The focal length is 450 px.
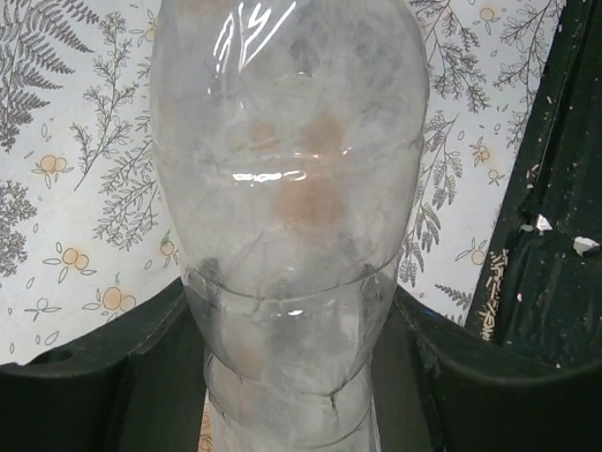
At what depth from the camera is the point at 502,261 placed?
0.904 feet

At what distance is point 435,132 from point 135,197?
0.618ft

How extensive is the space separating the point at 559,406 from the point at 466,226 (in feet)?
0.78

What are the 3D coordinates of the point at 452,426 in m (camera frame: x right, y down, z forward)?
(0.022, 0.029, 0.066)

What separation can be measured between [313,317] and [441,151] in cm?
21.2

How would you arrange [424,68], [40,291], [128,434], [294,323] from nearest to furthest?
[128,434] < [294,323] < [40,291] < [424,68]

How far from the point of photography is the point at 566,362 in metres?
0.26

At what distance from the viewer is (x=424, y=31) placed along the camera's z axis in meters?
0.29

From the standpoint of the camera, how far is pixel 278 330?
0.315 feet

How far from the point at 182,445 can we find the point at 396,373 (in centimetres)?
5.3

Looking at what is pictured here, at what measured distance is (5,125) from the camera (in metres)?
0.28

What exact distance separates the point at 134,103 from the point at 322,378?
0.24 metres

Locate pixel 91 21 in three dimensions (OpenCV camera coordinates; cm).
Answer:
(-13.8, -13.5, 29.2)

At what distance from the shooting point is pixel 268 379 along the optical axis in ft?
0.34

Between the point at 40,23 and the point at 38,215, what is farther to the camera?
the point at 40,23

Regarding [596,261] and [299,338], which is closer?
[299,338]

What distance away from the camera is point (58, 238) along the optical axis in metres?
0.27

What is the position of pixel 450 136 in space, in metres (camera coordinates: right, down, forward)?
(0.092, -0.055, 0.280)

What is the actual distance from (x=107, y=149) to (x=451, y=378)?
264mm

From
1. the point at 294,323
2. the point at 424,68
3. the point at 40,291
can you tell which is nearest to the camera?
the point at 294,323

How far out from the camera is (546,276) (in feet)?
0.89

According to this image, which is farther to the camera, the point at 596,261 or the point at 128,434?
the point at 596,261

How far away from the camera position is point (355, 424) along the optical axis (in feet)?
0.36
